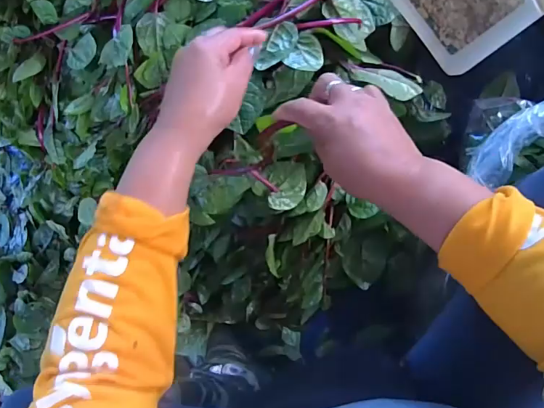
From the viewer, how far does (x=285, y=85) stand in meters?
0.518

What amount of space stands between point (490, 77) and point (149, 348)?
0.658m

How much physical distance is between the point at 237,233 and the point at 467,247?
408 mm

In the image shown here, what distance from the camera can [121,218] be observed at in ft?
1.095

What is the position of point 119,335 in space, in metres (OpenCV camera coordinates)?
(-0.112, 0.099, 0.308)

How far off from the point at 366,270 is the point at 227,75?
0.450 meters

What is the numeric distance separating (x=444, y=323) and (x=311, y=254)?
26.9 centimetres

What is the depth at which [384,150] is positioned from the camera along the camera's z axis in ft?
1.140

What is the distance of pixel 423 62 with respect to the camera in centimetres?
68.9

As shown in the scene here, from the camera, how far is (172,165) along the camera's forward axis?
0.359 metres

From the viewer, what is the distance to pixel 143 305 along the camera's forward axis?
32.6 centimetres

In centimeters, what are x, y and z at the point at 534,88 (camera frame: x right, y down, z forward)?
(43.8, -18.4, 62.7)

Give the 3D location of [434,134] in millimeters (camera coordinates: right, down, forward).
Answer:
(268, -113, 693)

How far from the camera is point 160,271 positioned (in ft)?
1.112

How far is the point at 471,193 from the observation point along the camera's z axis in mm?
324

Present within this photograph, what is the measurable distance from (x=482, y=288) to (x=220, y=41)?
1.017 feet

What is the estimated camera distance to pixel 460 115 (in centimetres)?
69.1
